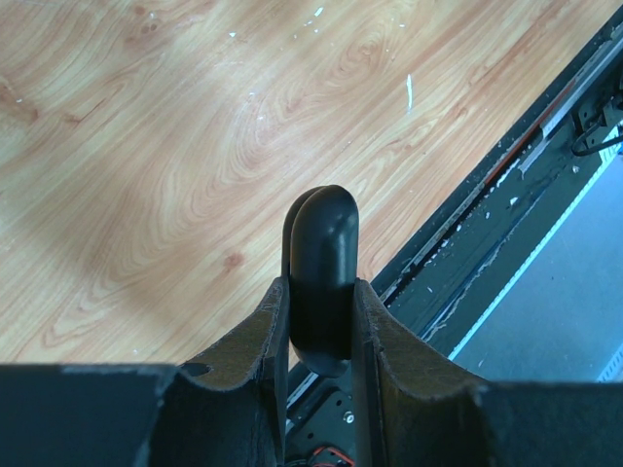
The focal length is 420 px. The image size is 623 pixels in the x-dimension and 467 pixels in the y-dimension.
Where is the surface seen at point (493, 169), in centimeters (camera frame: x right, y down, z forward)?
(19.6, -6.9, 44.5)

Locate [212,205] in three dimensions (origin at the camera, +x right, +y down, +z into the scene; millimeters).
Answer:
(-72, -20, 311)

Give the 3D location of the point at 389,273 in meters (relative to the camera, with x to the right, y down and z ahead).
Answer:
(0.077, 0.040, 0.411)

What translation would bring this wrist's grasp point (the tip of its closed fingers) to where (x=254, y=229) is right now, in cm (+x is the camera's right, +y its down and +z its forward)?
(-4.8, -2.2, 18.1)

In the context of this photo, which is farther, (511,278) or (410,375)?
(511,278)

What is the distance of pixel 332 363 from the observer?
0.450 feet

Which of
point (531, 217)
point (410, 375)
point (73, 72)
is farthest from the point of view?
point (531, 217)

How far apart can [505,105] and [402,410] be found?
44.1cm

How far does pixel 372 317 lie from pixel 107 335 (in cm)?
24.9

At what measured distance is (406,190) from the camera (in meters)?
0.392

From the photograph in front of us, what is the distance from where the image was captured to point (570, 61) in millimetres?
460

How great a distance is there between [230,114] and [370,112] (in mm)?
121

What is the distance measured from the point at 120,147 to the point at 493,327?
44.6cm

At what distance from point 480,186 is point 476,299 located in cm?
12.9

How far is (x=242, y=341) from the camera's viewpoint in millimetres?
92

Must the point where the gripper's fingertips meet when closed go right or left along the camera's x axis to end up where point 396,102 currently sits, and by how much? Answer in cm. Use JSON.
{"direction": "right", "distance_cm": 7.0}

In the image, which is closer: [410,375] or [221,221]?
[410,375]

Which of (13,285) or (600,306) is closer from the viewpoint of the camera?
(13,285)

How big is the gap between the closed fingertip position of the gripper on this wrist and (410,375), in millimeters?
75

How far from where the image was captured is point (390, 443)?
0.231 feet

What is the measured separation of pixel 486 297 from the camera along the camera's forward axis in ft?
1.572

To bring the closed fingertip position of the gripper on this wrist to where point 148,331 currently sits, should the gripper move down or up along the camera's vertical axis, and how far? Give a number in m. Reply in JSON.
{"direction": "down", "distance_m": 0.053}

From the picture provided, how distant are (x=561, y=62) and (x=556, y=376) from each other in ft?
1.425

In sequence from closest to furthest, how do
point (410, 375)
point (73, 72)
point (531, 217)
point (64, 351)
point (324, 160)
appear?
point (410, 375)
point (73, 72)
point (64, 351)
point (324, 160)
point (531, 217)

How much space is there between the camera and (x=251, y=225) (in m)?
0.328

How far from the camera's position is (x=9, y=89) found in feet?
0.791

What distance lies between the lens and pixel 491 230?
0.461 metres
